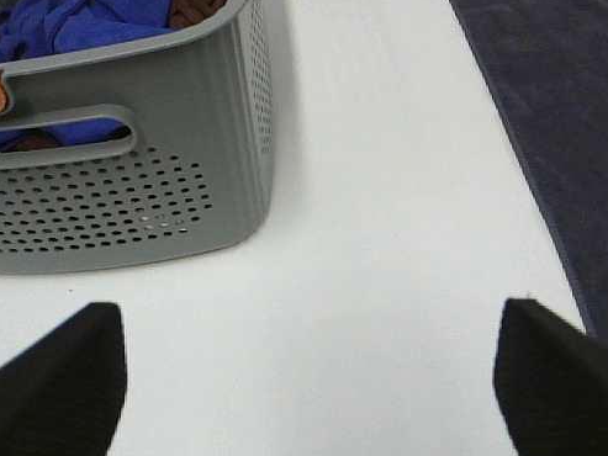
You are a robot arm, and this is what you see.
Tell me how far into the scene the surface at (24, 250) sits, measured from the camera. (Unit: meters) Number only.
0.413
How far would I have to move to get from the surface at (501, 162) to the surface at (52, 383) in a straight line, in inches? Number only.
17.4
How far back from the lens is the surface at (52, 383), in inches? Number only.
3.6
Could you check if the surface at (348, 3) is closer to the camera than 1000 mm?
Yes
